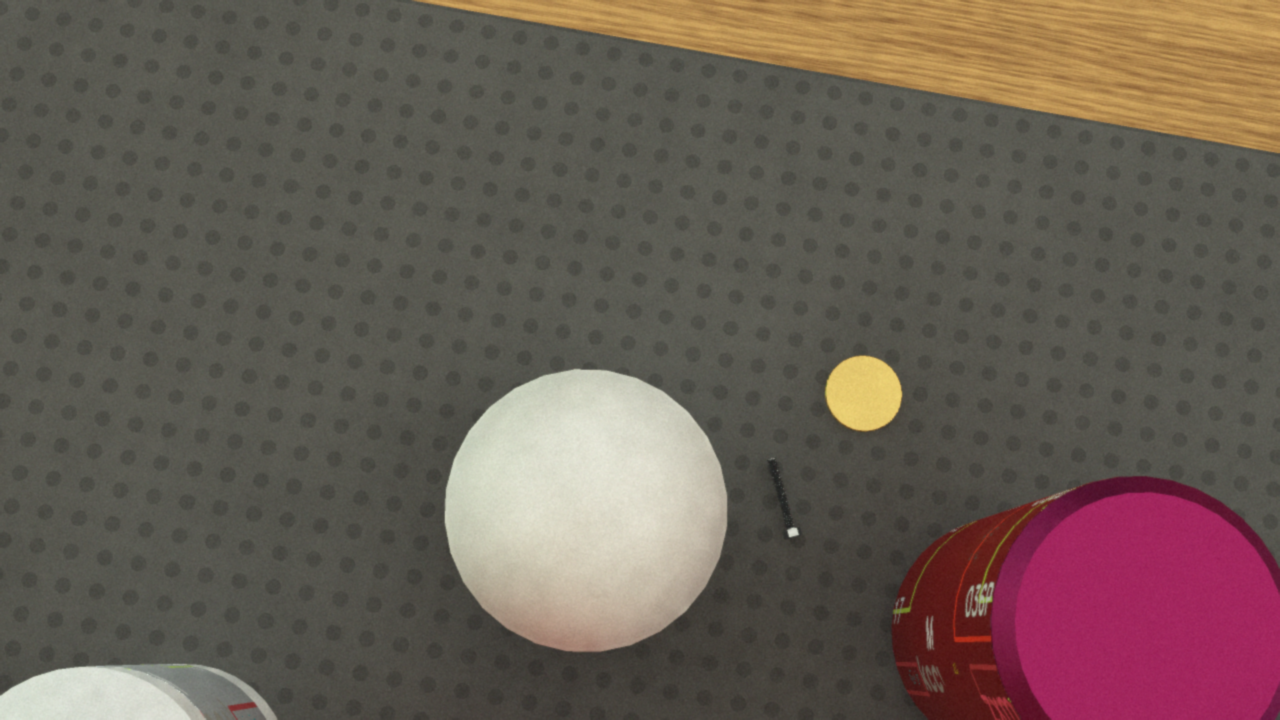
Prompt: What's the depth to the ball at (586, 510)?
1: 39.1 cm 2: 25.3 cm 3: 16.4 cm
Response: 1

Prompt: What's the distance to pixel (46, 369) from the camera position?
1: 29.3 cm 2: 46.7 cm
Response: 2

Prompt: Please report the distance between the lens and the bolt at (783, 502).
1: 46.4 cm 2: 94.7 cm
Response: 1

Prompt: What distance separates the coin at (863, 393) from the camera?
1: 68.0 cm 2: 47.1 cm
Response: 2

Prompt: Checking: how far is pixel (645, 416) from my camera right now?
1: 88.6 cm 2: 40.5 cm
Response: 2

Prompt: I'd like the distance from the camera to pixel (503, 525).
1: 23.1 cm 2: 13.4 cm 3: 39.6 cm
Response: 3

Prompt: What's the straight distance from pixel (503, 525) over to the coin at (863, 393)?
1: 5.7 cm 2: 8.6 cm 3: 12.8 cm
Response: 3

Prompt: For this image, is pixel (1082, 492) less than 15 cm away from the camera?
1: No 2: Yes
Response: 1

